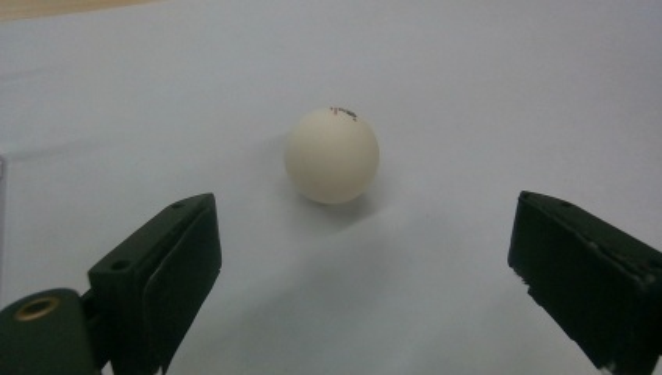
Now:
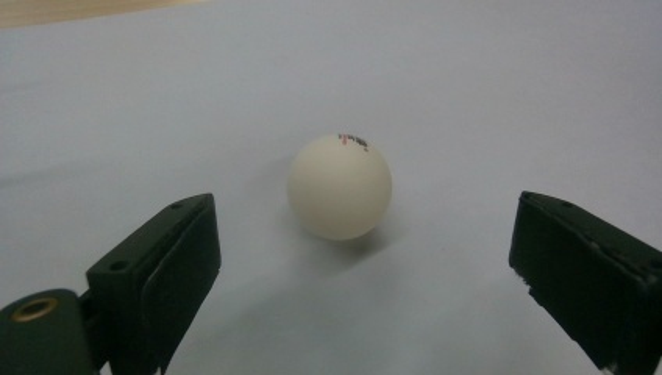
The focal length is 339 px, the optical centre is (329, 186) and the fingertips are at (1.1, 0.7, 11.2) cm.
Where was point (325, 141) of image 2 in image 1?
[318, 113]
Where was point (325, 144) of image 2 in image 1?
[318, 115]
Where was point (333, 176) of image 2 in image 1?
[325, 143]
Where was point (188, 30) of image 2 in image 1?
[189, 23]
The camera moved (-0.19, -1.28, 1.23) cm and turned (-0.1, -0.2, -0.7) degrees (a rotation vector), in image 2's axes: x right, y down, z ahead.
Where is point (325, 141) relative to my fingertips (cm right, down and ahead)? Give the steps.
Same point in image 1: (318, 113)
Lens distortion: small
Without the rotation = (318, 113) rotated by (0.1, 0.2, 0.7) degrees = (320, 112)
Parallax in y = 112 − 141 = -29 px
Pixels from centre = 112 − 186 = -74 px
Depth = (focal length × move down − pixels from centre × move ahead) ÷ parallax = (339 × (-1.28) − (-74) × 1.23) ÷ (-29) = (-433.92 − (-91.02)) ÷ (-29) = -342.9 ÷ (-29) = 11.8 cm
Right of the camera = (x − centre x) × depth ÷ focal length = (325 − 329) × 11.8 ÷ 339 = -0.1 cm
Down from the camera = (y − centre y) × depth ÷ focal length = (141 − 186) × 11.8 ÷ 339 = -1.6 cm
Offset = (right, down, depth) − fingertips = (-0.1, -1.6, 11.8) − (1.1, 0.7, 11.2) = (-1.2, -2.3, 0.6) cm
Between the fingers? no
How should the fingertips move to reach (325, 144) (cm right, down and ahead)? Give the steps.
Same point in image 1: (318, 115)
Lens distortion: small
Without the rotation = (318, 115) rotated by (0.1, 0.2, 0.7) degrees = (320, 114)
Parallax in y = 114 − 144 = -30 px
Pixels from centre = 114 − 186 = -72 px
Depth = (focal length × move down − pixels from centre × move ahead) ÷ parallax = (339 × (-1.28) − (-72) × 1.23) ÷ (-30) = (-433.92 − (-88.56)) ÷ (-30) = -345.36 ÷ (-30) = 11.5 cm
Right of the camera = (x − centre x) × depth ÷ focal length = (325 − 329) × 11.5 ÷ 339 = -0.1 cm
Down from the camera = (y − centre y) × depth ÷ focal length = (144 − 186) × 11.5 ÷ 339 = -1.4 cm
Offset = (right, down, depth) − fingertips = (-0.1, -1.4, 11.5) − (1.1, 0.7, 11.2) = (-1.2, -2.1, 0.3) cm
Between the fingers? no
